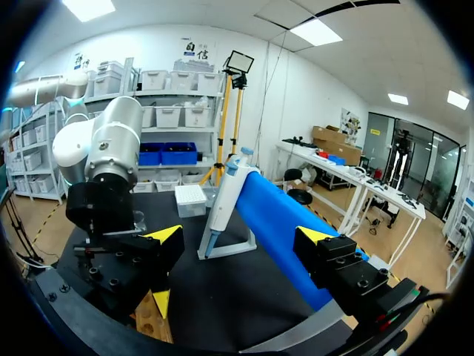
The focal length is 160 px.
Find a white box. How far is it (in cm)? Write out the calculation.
Pixel: (191, 199)
Opposite edges: (176, 202), (206, 198)
Apparent span = √((206 − 176)² + (202 − 198)²) = 30 px
Physical span ≈ 10.4 cm
Depth = focal length × physical span ÷ apparent span = 160 × 10.4 ÷ 30 = 55.5 cm
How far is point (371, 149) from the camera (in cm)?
397.9
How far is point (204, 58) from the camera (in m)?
1.804
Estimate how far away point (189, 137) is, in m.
2.186
